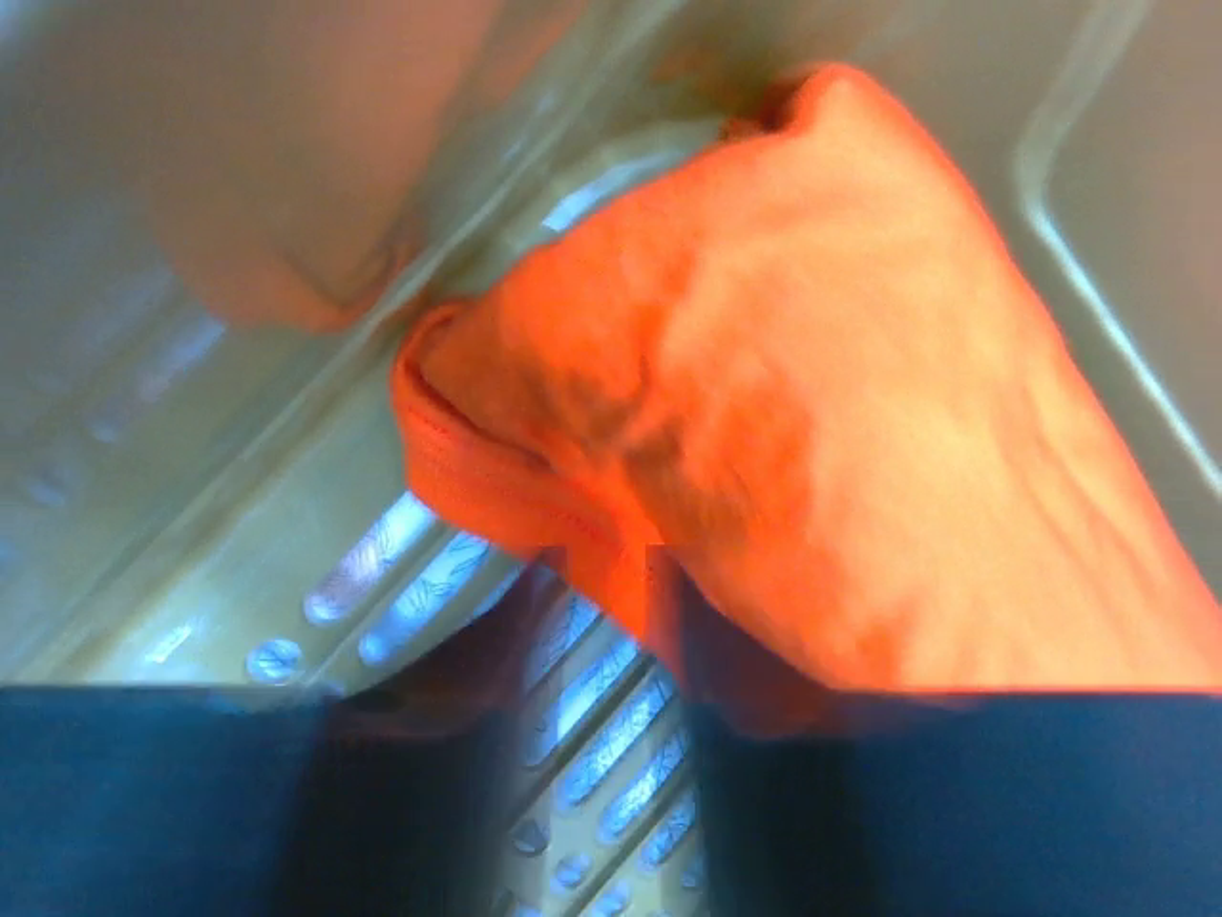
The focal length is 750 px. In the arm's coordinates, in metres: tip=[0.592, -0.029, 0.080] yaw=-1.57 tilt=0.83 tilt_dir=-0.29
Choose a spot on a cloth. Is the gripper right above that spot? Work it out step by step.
Cloth: pixel (787, 381)
Going straight down, the gripper lands at: (581, 547)
Offset right in the picture ≈ 0.036 m
Offset up in the picture ≈ 0.036 m
Picture right, in the arm's axes = (cos(yaw), sin(yaw)) = (cos(-1.57), sin(-1.57)) = (0.001, -1.000)
Picture up, in the arm's axes = (-sin(yaw), cos(yaw)) = (1.000, 0.001)
Move = offset right · picture right + offset up · picture up = 0.036 · (0.001, -1.000) + 0.036 · (1.000, 0.001) = (0.036, -0.036) m
Target = tip + move = (0.592, -0.029) + (0.036, -0.036) = (0.628, -0.065) m
Length of the move = √(0.036² + (-0.036)²) = 0.051 m
Lined up (within 0.02 m)? 0.051 ≥ 0.02, so no
